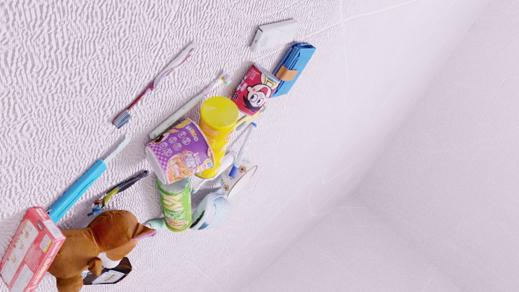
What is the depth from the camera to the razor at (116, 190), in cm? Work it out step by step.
Edges: (87, 215), (146, 170)
Physical span parallel to the image plane ≈ 14.2 cm
Apparent span = √((146 - 87)² + (215 - 170)²) = 74 px
Focal length ≈ 440 px
Depth = focal length · physical span / apparent span = 440 · 14.2 / 74 = 84.4 cm
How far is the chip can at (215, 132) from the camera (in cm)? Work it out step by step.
Edges: (220, 96), (212, 177)
Physical span parallel to the image plane ≈ 16.4 cm
Apparent span = √((220 - 212)² + (177 - 96)²) = 81 px
Depth = focal length · physical span / apparent span = 440 · 16.4 / 81 = 89.1 cm
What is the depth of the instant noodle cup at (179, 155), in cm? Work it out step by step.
Edges: (151, 166), (206, 138)
Physical span parallel to the image plane ≈ 11.4 cm
Apparent span = √((206 - 151)² + (166 - 138)²) = 62 px
Depth = focal length · physical span / apparent span = 440 · 11.4 / 62 = 80.9 cm
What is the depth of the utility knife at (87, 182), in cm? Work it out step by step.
Edges: (130, 137), (50, 217)
Physical span parallel to the image plane ≈ 19.2 cm
Apparent span = √((130 - 50)² + (217 - 137)²) = 113 px
Depth = focal length · physical span / apparent span = 440 · 19.2 / 113 = 74.8 cm
